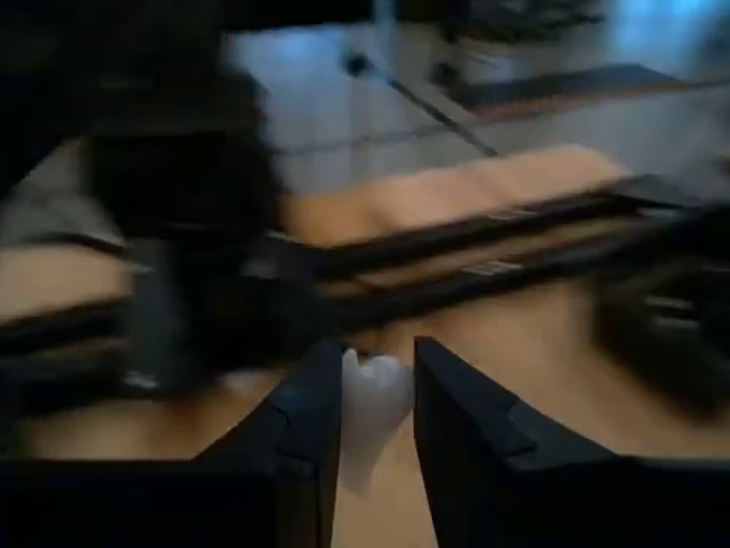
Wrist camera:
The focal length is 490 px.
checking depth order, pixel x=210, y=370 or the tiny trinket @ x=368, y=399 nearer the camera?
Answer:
The tiny trinket @ x=368, y=399, it seems.
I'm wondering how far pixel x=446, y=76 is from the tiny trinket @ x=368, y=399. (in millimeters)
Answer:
Looks like 3653 millimeters.
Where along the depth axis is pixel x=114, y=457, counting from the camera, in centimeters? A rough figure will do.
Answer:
25 centimeters, roughly.
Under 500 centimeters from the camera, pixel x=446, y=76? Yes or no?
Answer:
yes
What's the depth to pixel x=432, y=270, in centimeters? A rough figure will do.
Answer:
The depth is 35 centimeters.
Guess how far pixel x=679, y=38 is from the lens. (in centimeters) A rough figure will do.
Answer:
Somewhere near 385 centimeters.
